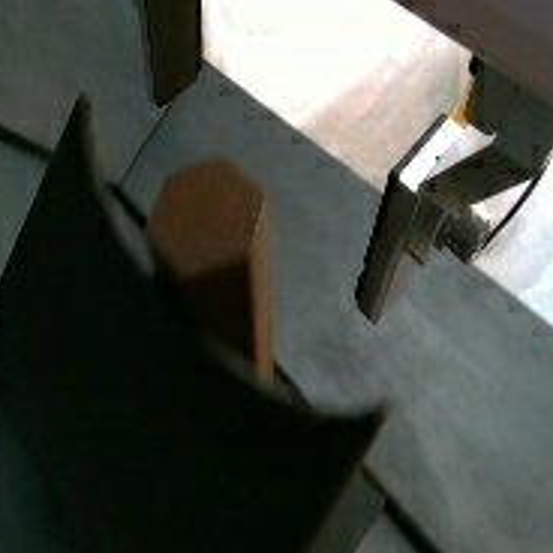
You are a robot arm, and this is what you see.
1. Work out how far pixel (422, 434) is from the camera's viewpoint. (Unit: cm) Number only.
33
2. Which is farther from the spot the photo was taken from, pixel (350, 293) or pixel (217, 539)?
pixel (350, 293)
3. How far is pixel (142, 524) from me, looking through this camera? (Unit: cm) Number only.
12
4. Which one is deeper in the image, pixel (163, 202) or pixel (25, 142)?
pixel (25, 142)
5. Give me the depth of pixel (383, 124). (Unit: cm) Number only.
60
